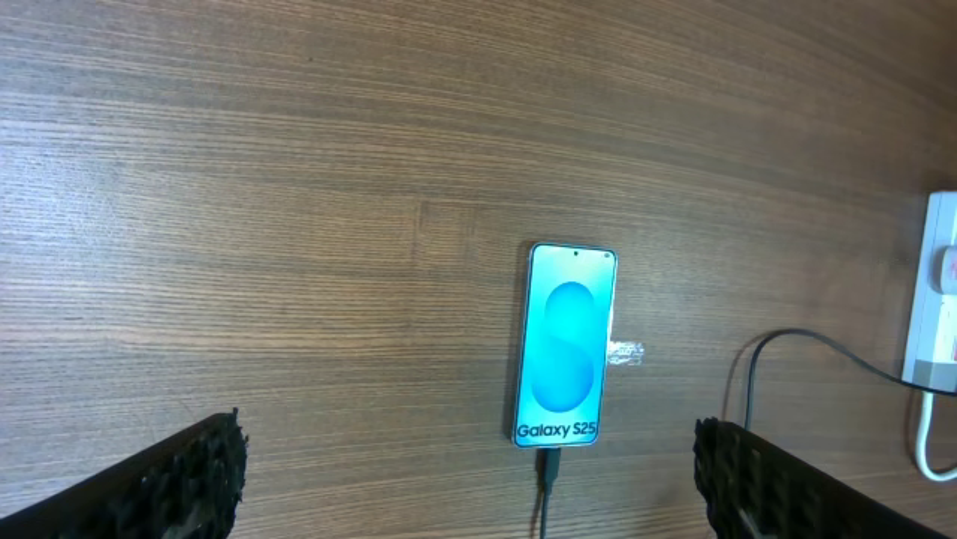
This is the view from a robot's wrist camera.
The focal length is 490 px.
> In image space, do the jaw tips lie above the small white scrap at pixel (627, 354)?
No.
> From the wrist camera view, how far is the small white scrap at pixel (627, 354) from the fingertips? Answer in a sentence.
The straight-line distance between the gripper tips and the small white scrap at pixel (627, 354) is 12.0 in.
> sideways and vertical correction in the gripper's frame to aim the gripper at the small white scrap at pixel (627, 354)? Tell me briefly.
It's 4.5 in to the right and 6.0 in down.
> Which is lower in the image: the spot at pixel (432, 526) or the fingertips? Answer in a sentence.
The spot at pixel (432, 526) is lower in the image.
